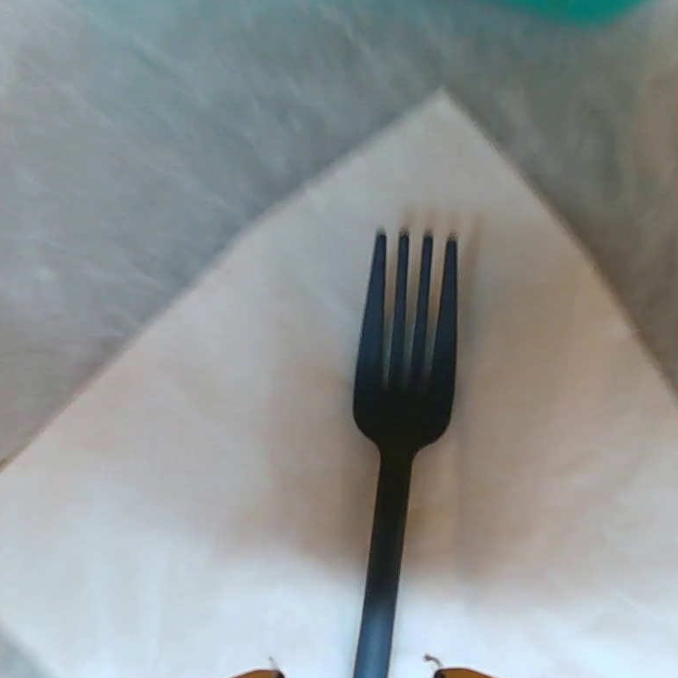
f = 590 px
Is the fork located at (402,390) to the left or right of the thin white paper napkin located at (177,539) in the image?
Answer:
Right
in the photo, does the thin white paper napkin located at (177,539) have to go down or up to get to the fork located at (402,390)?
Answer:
Up
